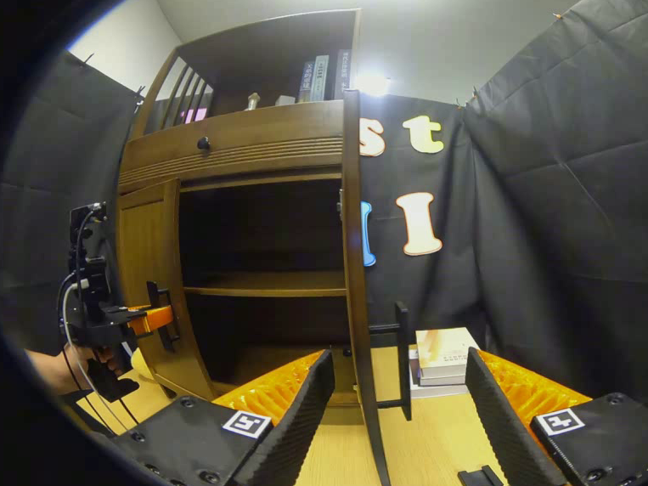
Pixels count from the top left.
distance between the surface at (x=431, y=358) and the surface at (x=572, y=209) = 580 mm.
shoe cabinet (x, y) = (x=236, y=148)
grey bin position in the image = Not in this picture.
